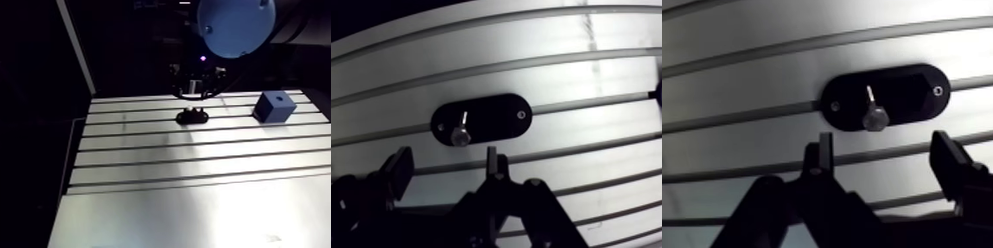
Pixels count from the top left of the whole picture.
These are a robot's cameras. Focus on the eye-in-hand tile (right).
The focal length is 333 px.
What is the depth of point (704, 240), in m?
0.31
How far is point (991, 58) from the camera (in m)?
0.25
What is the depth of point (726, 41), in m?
0.26
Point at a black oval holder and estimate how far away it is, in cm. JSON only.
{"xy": [914, 93], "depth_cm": 24.9}
